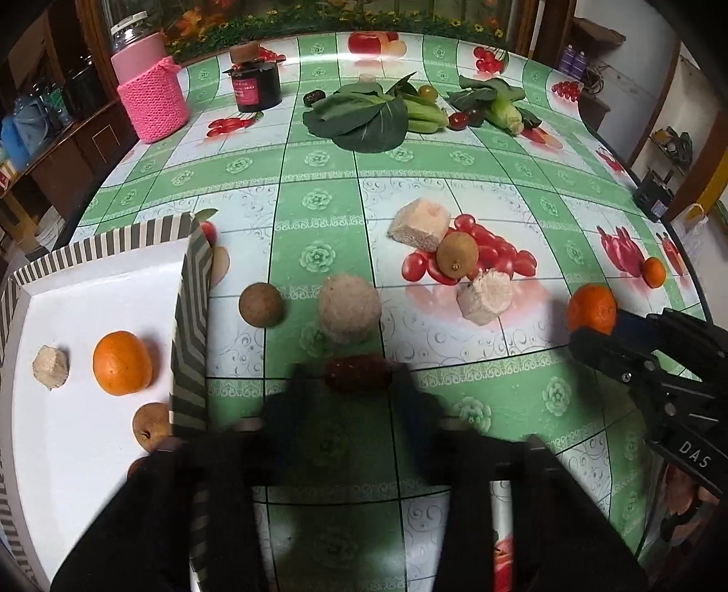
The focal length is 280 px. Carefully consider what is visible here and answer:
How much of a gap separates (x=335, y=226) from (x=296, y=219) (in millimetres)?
26

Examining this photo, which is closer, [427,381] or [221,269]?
[427,381]

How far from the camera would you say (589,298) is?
103 millimetres

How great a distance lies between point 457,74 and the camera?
1.057ft

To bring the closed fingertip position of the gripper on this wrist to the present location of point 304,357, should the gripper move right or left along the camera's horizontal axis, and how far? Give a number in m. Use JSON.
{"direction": "left", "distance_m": 0.022}

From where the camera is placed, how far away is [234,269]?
156mm

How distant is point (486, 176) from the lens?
0.658ft

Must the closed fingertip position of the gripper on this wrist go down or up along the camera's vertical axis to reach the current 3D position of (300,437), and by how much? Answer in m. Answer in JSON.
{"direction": "down", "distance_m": 0.027}

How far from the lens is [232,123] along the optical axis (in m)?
0.255

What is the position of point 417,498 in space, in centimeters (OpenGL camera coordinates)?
(2.9, -8.8, -9.8)

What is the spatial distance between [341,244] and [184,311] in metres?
0.095

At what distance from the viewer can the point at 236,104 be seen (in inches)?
10.39

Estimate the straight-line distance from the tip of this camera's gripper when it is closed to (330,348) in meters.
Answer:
0.015

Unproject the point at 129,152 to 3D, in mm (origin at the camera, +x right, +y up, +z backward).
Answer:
(-297, 196, -251)

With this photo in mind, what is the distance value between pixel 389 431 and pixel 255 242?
0.131 metres

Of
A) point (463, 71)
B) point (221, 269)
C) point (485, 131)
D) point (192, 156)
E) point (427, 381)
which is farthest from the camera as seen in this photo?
point (463, 71)

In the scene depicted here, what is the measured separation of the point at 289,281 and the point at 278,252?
22mm

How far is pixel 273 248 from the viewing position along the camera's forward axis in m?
0.162

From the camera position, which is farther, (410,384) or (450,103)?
(450,103)

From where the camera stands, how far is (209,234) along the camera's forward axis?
0.169 meters

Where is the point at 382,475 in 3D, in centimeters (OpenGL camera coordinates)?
(1.4, -7.7, -10.4)

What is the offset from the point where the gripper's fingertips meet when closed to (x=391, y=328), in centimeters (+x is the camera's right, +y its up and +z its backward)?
(2.1, 2.0, -0.8)

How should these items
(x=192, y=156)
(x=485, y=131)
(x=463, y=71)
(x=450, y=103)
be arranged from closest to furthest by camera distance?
1. (x=192, y=156)
2. (x=485, y=131)
3. (x=450, y=103)
4. (x=463, y=71)

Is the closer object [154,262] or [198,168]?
[154,262]

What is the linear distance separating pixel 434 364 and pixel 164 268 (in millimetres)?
167

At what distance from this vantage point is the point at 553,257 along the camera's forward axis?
0.162m

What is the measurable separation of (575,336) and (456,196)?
0.129m
